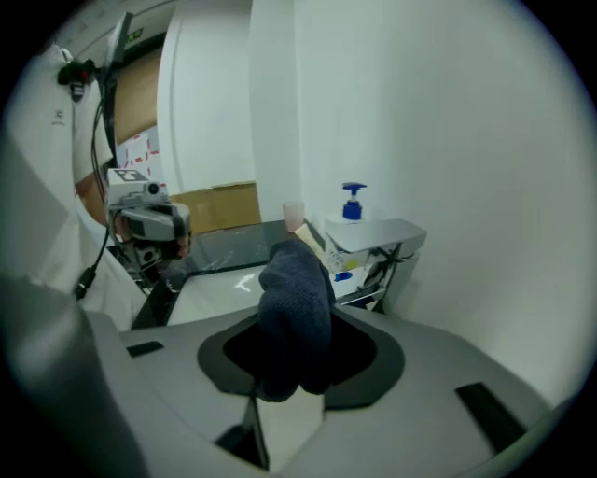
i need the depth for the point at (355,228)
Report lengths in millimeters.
about 127 mm

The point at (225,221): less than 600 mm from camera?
no

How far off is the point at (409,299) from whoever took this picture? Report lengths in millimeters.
about 191 mm

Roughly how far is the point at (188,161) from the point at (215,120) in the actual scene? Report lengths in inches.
about 12.4 in

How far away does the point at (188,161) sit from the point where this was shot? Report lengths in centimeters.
about 72.3 cm

